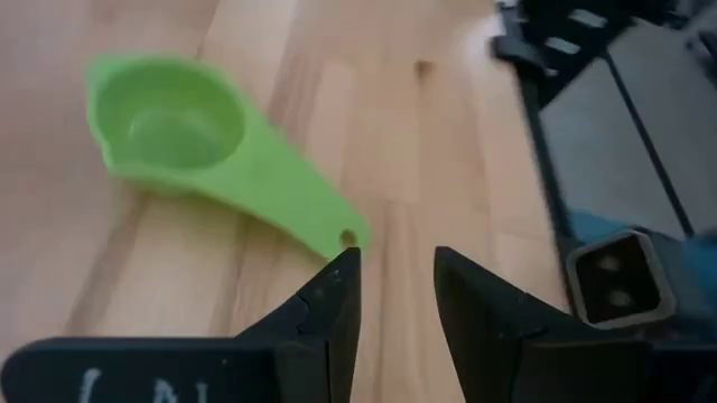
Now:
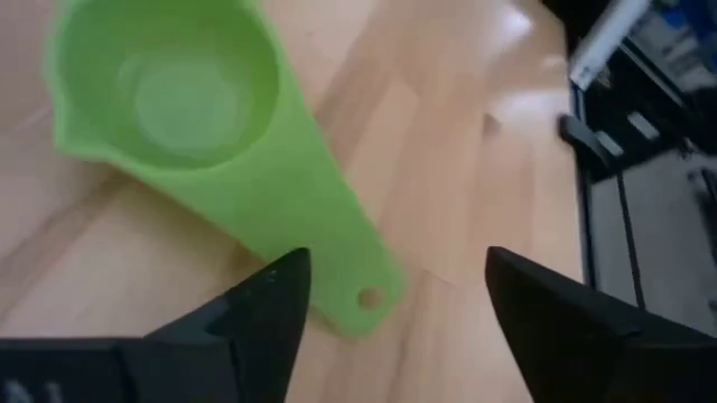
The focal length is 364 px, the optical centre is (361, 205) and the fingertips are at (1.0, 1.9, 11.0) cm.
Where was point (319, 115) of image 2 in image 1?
[272, 113]
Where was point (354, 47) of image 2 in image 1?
[286, 48]
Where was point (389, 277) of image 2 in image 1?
[358, 219]
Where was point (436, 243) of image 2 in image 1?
[394, 177]
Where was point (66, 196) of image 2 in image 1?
[116, 216]
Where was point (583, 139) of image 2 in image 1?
[518, 53]
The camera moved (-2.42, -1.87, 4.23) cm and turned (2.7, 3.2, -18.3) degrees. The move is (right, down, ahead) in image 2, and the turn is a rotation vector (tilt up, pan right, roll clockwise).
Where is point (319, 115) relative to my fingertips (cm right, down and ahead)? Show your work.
Match in image 1: (272, 113)
Lens distortion: small
Without the rotation = (272, 113) rotated by (-2.7, -3.2, 18.3) degrees = (283, 103)
Disparity in x = 283 − 319 = -36 px
Pixels from centre = 283 − 361 = -78 px
Depth = (focal length × move right − pixels from centre × move ahead) ÷ disparity = (364 × (-2.42) − (-78) × 4.23) ÷ (-36) = (-880.88 − (-329.94)) ÷ (-36) = -550.94 ÷ (-36) = 15.3 cm
Right of the camera = (x − centre x) × depth ÷ focal length = (319 − 361) × 15.3 ÷ 364 = -1.8 cm
Down from the camera = (y − centre y) × depth ÷ focal length = (115 − 205) × 15.3 ÷ 364 = -3.8 cm
Offset = (right, down, depth) − fingertips = (-1.8, -3.8, 15.3) − (1.0, 1.9, 11.0) = (-2.8, -5.7, 4.3) cm
Would the fingertips close on that exact spot? no
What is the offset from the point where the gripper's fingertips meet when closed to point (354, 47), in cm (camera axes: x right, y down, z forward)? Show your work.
Match in image 1: (286, 48)
Lens distortion: small
Without the rotation = (286, 48) rotated by (-2.7, -3.2, 18.3) degrees = (317, 48)
Disparity in x = 317 − 354 = -37 px
Pixels from centre = 317 − 361 = -44 px
Depth = (focal length × move right − pixels from centre × move ahead) ÷ disparity = (364 × (-2.42) − (-44) × 4.23) ÷ (-37) = (-880.88 − (-186.12)) ÷ (-37) = -694.76 ÷ (-37) = 18.8 cm
Right of the camera = (x − centre x) × depth ÷ focal length = (354 − 361) × 18.8 ÷ 364 = -0.4 cm
Down from the camera = (y − centre y) × depth ÷ focal length = (47 − 205) × 18.8 ÷ 364 = -8.2 cm
Offset = (right, down, depth) − fingertips = (-0.4, -8.2, 18.8) − (1.0, 1.9, 11.0) = (-1.4, -10.1, 7.8) cm
Would the fingertips close on that exact spot? no
